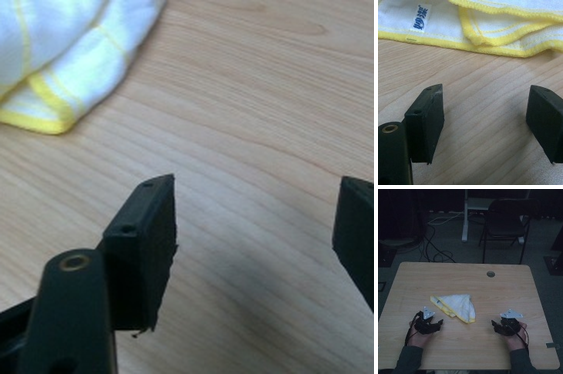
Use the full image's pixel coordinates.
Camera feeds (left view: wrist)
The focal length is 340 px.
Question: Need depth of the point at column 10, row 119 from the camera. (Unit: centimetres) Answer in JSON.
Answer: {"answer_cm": 16.7}

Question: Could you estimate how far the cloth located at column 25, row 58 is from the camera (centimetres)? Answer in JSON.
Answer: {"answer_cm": 16.5}

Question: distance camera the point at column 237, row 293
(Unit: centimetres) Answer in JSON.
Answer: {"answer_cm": 12.4}

